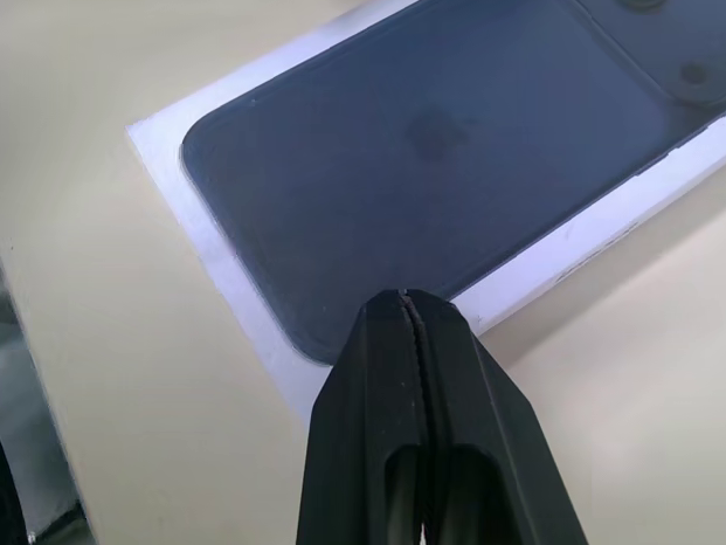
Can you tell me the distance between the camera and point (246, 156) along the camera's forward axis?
0.117m

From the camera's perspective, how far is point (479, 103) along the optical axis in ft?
0.388

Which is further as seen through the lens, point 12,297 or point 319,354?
point 12,297

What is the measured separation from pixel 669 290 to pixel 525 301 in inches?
1.72

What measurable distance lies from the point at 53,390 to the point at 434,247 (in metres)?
0.112

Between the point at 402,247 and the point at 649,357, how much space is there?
0.239 feet

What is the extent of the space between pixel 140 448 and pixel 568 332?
117mm

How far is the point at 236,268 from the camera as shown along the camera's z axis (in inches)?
4.29

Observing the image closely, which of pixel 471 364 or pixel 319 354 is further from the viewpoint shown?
pixel 319 354

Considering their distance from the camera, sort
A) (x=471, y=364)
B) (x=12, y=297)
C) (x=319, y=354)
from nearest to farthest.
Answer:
(x=471, y=364), (x=319, y=354), (x=12, y=297)

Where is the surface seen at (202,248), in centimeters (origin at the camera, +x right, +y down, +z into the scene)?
(-3.9, -0.6, 11.3)

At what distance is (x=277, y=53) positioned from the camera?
0.420 feet

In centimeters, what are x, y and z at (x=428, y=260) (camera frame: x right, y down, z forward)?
(1.5, -0.3, 10.6)

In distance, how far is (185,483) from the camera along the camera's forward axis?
116 millimetres

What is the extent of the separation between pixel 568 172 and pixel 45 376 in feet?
0.497

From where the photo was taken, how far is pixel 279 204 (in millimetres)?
112

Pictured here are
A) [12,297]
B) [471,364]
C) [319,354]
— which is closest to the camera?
[471,364]

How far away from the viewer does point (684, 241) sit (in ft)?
0.411

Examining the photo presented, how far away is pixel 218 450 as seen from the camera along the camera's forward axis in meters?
0.116

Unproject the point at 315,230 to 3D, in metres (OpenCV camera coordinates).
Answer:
(-0.011, -0.010, 0.110)

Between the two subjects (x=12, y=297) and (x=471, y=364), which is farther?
(x=12, y=297)

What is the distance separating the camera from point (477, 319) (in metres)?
0.106
